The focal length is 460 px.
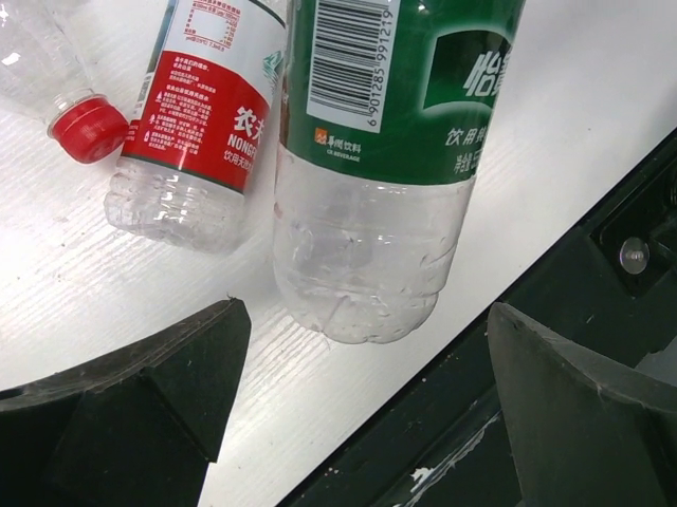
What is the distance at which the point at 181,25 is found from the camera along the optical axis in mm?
225

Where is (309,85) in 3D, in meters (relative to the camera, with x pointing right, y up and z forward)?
(-0.007, 0.043, 0.119)

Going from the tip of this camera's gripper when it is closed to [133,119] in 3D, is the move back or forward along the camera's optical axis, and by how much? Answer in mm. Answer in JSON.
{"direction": "forward", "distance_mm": 83}

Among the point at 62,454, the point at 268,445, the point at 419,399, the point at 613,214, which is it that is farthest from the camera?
the point at 613,214

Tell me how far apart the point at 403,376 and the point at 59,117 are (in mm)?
250

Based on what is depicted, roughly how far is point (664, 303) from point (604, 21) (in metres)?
0.236

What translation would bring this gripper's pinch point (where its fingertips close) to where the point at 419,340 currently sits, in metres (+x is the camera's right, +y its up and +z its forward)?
(0.049, -0.044, 0.172)

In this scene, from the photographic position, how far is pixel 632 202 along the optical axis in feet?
1.132

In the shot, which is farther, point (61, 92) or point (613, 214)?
point (613, 214)

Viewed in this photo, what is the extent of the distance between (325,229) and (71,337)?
21.1 cm

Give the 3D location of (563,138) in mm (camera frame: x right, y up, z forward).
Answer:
(173, 88, 338)

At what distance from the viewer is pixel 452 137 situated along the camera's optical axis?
0.120m

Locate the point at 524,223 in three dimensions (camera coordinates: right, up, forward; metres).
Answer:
(0.140, 0.023, 0.334)

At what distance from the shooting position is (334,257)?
13.9cm

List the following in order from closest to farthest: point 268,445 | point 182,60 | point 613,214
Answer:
point 182,60 < point 268,445 < point 613,214

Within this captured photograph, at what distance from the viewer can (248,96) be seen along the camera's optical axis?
0.769 feet

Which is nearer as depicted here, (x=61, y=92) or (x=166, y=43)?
(x=166, y=43)

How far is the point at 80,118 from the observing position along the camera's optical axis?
0.759 feet

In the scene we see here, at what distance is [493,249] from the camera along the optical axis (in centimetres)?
33.0

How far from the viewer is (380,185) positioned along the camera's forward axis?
126 millimetres

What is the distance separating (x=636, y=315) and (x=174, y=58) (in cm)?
37.8

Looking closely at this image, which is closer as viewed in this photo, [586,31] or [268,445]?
[268,445]

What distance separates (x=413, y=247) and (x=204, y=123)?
138mm

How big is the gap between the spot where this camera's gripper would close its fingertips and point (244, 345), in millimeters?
41

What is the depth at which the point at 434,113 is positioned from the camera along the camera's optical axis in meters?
0.115

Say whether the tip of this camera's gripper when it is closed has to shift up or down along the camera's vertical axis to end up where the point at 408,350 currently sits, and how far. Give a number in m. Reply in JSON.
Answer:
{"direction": "down", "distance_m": 0.050}

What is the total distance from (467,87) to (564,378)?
7.3 centimetres
